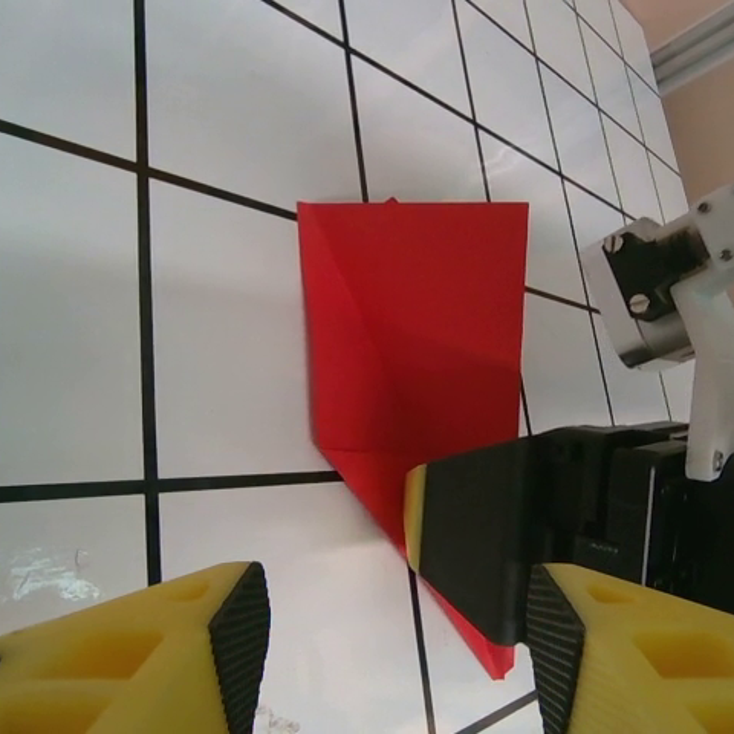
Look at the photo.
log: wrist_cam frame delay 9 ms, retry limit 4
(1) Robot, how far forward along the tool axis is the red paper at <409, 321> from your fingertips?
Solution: Approximately 15.2 centimetres
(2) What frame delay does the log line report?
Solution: 9 ms
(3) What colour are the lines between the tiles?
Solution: The lines between the tiles are black.
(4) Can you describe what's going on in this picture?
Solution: A folded sheet of red paper lies on a white tiled surface with dark grout lines. Two yellow gripper fingers with ridged black pads reach in from the bottom edge. On the right, another piece of robotic hardware in black, white and metal extends over part of the paper.
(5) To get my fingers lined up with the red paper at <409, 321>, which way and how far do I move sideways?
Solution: 0.5 centimetres to the right
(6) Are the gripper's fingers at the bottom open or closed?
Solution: The gripper is open, with a wide gap between its fingers.
